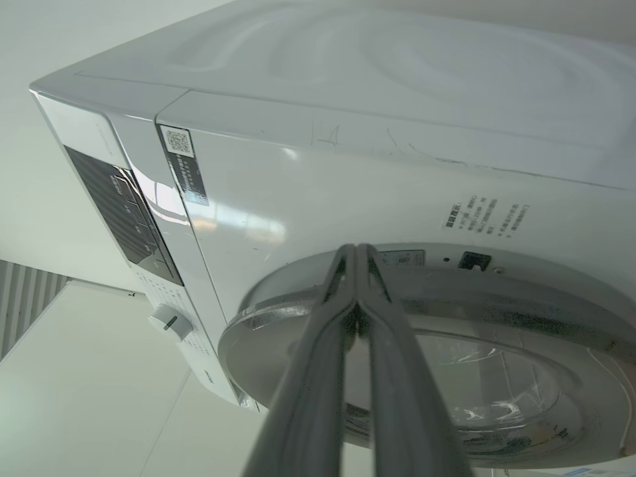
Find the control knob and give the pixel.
[169, 323]
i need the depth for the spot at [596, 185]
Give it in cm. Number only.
17.1
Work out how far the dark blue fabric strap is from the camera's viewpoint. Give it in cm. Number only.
Not in view
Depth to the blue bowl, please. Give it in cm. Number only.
Can't see any blue bowl
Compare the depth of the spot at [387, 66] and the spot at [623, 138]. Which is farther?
spot at [387, 66]
